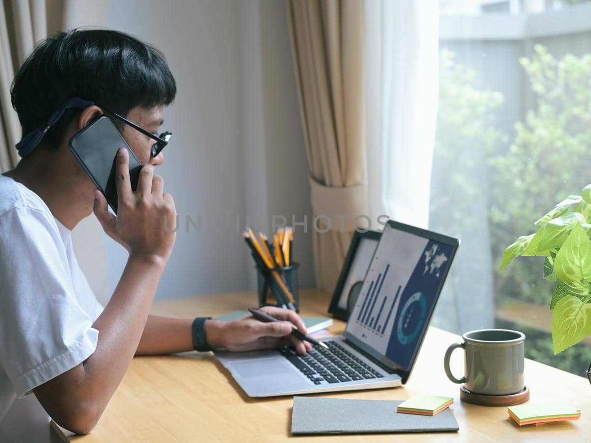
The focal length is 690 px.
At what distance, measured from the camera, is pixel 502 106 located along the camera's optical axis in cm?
157

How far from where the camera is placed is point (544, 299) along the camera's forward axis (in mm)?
1546

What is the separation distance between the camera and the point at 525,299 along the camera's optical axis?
62.7 inches

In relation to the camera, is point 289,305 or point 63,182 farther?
point 289,305

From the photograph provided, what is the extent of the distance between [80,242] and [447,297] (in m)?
0.94

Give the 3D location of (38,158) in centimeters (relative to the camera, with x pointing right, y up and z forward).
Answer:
(-43, 10, 113)

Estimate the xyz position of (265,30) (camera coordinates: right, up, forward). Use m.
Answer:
(-0.09, 0.56, 2.01)

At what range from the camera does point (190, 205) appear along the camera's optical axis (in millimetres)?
2048

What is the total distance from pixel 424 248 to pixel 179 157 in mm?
985

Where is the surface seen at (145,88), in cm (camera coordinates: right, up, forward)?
(-25, 22, 115)

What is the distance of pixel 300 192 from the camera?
6.88 ft

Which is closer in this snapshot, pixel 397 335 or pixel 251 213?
pixel 397 335

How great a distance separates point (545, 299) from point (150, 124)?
0.94m

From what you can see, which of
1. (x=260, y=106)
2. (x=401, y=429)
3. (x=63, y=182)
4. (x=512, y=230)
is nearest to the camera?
(x=401, y=429)

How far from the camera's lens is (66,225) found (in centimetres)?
119

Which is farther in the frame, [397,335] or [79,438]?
[397,335]

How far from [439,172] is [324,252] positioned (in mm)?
421

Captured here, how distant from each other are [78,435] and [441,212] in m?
1.04

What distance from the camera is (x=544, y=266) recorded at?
1.06 meters

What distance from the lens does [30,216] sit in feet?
3.17

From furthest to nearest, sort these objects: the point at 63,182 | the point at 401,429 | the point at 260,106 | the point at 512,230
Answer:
the point at 260,106 > the point at 512,230 > the point at 63,182 > the point at 401,429

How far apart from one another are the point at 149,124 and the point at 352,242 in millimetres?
673

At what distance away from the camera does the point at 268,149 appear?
2.04 m
